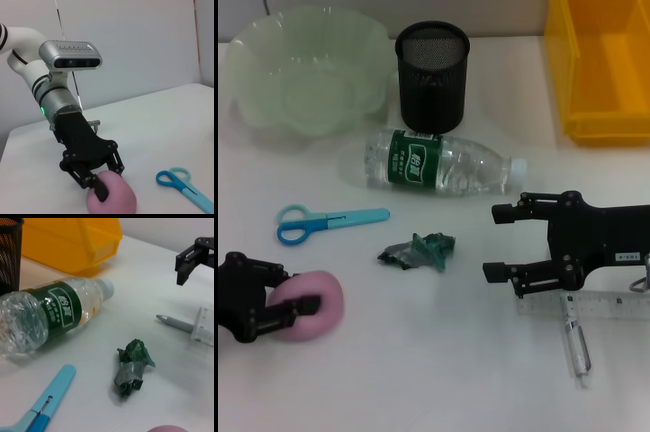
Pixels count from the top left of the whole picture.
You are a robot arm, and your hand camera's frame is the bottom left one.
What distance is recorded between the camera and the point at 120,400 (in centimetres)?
26.4

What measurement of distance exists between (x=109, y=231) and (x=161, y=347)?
0.287 meters

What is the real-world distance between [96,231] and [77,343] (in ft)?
1.002

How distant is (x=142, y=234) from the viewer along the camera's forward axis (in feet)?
2.726

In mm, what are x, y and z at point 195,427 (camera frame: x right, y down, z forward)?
(81, 94, 258)

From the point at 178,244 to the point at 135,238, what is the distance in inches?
5.04

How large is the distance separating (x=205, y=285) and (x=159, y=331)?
0.272 meters

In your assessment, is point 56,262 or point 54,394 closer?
point 54,394

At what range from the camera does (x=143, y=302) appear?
18.16 inches

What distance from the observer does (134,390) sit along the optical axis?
28.0 centimetres

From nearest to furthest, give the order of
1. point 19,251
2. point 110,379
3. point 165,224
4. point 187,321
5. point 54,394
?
point 54,394 → point 110,379 → point 19,251 → point 187,321 → point 165,224

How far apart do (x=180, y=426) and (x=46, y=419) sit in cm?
12.1

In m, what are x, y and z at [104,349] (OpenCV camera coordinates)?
(-0.003, 0.029, 0.325)

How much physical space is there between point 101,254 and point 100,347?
0.217 metres

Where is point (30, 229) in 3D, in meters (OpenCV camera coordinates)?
(-0.129, -0.160, 0.471)

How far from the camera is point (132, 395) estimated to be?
27.3 centimetres

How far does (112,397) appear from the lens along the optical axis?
0.870 feet

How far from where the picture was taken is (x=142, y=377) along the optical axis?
0.301 metres

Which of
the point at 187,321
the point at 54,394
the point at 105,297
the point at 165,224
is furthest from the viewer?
the point at 165,224

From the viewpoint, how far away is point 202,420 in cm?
26.8

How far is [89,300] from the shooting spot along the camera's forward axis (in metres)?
0.324

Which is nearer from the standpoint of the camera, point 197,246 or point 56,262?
point 197,246

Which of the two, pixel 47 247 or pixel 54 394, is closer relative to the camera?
pixel 54 394
